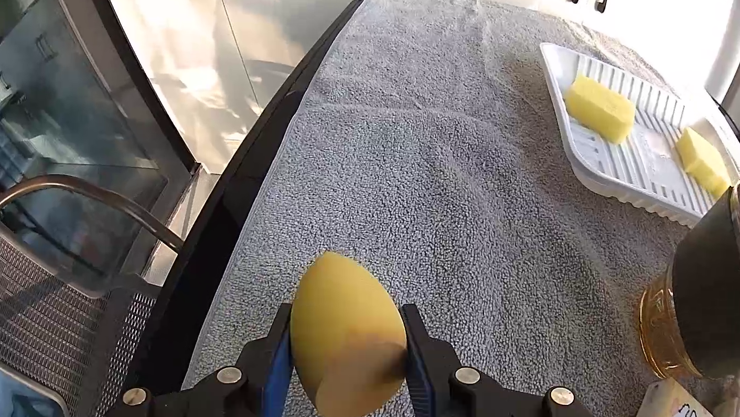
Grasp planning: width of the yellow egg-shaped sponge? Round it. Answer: roughly 4 centimeters
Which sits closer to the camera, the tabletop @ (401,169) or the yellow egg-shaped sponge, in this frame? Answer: the yellow egg-shaped sponge
